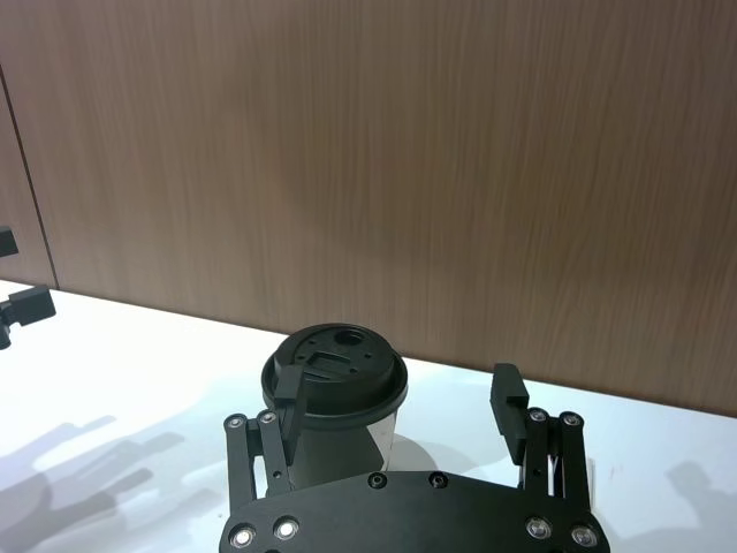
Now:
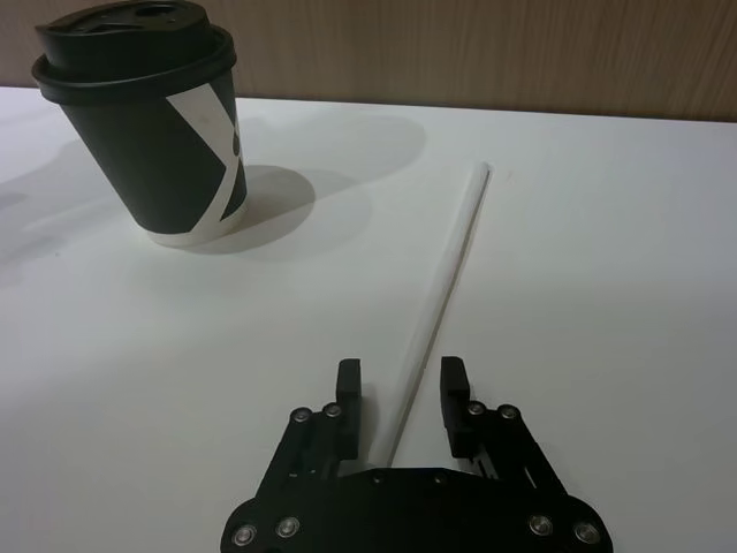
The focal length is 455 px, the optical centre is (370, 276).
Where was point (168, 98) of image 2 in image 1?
[368, 426]
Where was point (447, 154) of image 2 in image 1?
hidden
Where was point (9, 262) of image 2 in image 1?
[178, 516]
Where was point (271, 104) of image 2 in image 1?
hidden
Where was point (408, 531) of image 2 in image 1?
on the gripper
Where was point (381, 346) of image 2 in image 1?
out of view
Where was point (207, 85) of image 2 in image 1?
[392, 413]
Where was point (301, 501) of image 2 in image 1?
on the gripper
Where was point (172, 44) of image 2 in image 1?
[376, 385]
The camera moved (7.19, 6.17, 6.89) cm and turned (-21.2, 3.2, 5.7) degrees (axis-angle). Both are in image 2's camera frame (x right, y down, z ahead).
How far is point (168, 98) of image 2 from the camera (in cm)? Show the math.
Match in image 1: (368, 426)
Lens distortion: small
Corrected for the turn = (368, 426) rotated by (21.2, -3.2, -5.7) degrees = (349, 254)
Disparity in x = 349 − 168 = 181 px
Pixels from centre = 349 − 370 = -21 px
Depth = (focal length × move right − pixels from centre × move ahead) ÷ disparity = (455 × 7.19 − (-21) × 6.89) ÷ 181 = (3271.45 − (-144.69)) ÷ 181 = 3416.14 ÷ 181 = 18.9 cm
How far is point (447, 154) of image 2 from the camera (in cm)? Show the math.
Match in image 1: hidden, so can't triangulate
Estimated depth ≈ 31.1 cm
